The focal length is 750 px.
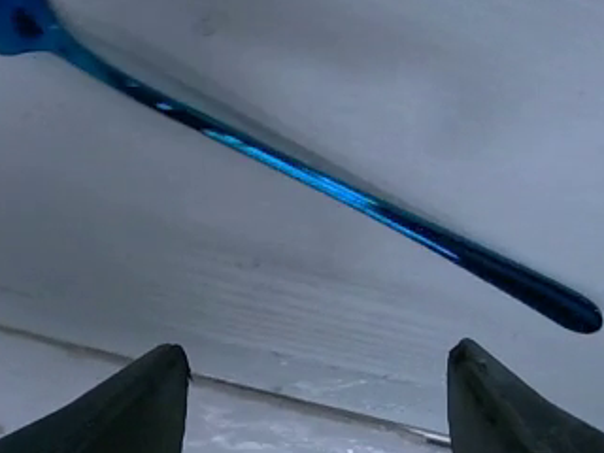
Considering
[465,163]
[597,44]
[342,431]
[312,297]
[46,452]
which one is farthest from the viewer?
[342,431]

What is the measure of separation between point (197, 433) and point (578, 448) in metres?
0.183

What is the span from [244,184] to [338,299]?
0.046 metres

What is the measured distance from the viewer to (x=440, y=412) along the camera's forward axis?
0.241 m

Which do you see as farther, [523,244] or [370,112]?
[523,244]

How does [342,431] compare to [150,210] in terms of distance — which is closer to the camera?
[150,210]

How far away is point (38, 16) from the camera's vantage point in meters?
0.161

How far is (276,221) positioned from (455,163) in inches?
1.89

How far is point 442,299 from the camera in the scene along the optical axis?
206mm

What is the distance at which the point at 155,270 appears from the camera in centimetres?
20.9

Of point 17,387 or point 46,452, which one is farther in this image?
point 17,387

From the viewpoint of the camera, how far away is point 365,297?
0.208 metres

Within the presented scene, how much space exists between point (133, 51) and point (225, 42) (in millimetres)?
21

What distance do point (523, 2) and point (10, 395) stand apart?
0.650 feet

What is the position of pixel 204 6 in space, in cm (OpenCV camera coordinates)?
(-2.0, -4.5, 15.6)

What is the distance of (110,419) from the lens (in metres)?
0.101

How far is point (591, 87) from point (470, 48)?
2.9 centimetres

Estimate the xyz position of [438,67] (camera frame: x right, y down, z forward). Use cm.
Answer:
(2.9, -3.4, 16.0)

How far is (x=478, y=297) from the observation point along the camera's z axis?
204 millimetres

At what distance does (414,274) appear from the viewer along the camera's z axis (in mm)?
201

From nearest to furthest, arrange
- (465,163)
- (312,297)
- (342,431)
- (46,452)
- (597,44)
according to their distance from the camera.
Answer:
1. (46,452)
2. (597,44)
3. (465,163)
4. (312,297)
5. (342,431)

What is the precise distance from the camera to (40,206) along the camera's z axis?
0.646 ft

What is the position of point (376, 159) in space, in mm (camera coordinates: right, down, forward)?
(18, -16, 178)
